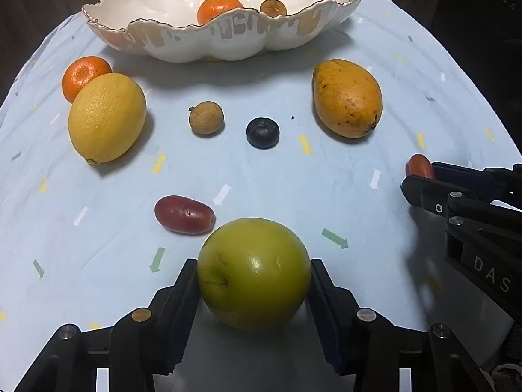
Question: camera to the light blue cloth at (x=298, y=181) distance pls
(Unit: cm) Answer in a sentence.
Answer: The camera sees the light blue cloth at (x=298, y=181) at a depth of 16 cm.

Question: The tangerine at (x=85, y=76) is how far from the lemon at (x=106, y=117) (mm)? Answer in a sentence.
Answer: As the crow flies, the lemon at (x=106, y=117) to the tangerine at (x=85, y=76) is 79 mm.

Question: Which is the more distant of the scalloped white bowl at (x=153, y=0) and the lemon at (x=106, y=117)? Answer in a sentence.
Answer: Ranking the scalloped white bowl at (x=153, y=0) and the lemon at (x=106, y=117) by depth, the farther comes out as the scalloped white bowl.

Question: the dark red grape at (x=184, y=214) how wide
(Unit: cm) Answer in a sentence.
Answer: The true width of the dark red grape at (x=184, y=214) is 2 cm.

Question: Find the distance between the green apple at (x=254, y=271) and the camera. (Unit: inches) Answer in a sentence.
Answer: The distance between the lens and the green apple at (x=254, y=271) is 4 in.

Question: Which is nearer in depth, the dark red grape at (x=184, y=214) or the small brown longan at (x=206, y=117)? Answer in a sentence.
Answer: Of the dark red grape at (x=184, y=214) and the small brown longan at (x=206, y=117), the camera is closer to the dark red grape.

